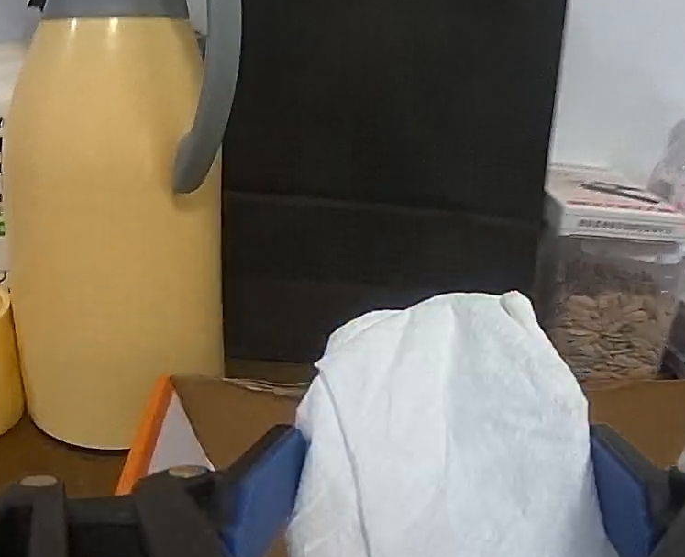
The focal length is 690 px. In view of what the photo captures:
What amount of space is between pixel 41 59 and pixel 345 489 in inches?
12.51

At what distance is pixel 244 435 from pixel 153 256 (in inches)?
4.32

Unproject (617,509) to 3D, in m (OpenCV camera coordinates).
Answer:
(0.050, 0.044, 0.115)

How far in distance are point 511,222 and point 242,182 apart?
200 millimetres

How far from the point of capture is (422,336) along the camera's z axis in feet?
0.508

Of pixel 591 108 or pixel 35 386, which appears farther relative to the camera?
pixel 591 108

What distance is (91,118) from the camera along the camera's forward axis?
343 mm

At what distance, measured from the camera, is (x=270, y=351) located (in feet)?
1.761

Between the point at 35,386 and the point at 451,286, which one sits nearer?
the point at 35,386

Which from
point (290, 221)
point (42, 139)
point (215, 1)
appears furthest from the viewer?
point (290, 221)

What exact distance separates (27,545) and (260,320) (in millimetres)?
440

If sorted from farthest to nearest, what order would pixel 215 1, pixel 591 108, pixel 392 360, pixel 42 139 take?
pixel 591 108 → pixel 42 139 → pixel 215 1 → pixel 392 360

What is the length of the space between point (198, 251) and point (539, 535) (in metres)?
0.306

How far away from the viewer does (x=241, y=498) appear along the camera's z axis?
4.38 inches

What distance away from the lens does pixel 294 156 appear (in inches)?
19.45

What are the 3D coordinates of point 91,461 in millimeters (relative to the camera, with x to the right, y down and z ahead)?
(-156, 110, 389)

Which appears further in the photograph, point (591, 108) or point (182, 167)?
point (591, 108)

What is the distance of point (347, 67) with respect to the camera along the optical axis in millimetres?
473

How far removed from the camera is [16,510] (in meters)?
0.091

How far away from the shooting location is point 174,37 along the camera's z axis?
359 millimetres

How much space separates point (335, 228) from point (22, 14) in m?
0.379

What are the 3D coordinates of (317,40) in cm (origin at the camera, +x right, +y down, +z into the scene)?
(-2.1, -16.9, 47.0)

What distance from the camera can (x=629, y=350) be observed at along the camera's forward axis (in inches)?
19.72
